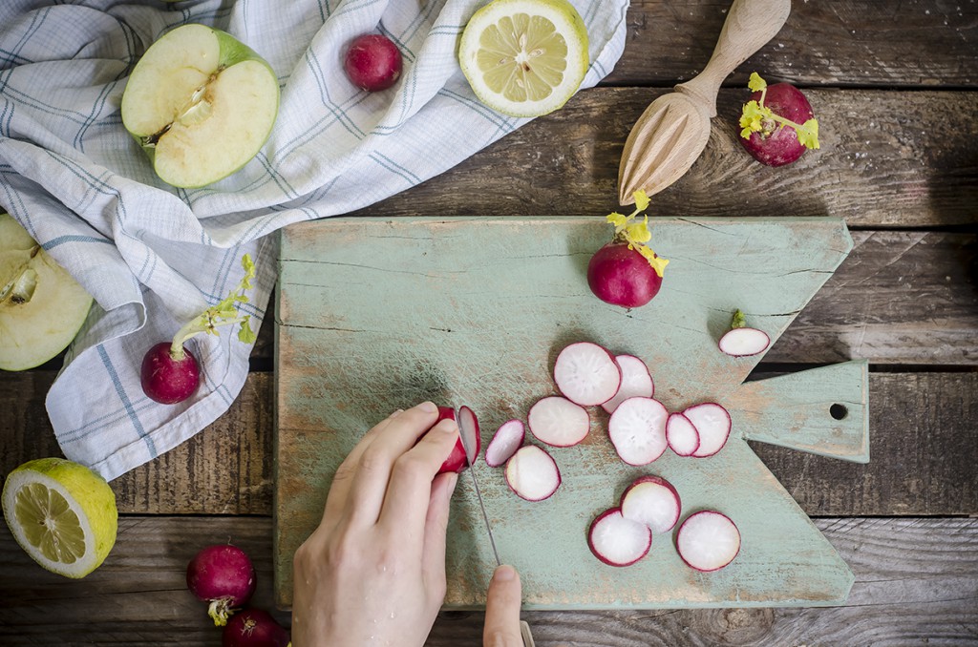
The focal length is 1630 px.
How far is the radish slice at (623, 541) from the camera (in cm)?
76.2
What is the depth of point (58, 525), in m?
0.745
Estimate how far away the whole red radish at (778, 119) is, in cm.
76.3
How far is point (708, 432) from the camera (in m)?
0.766
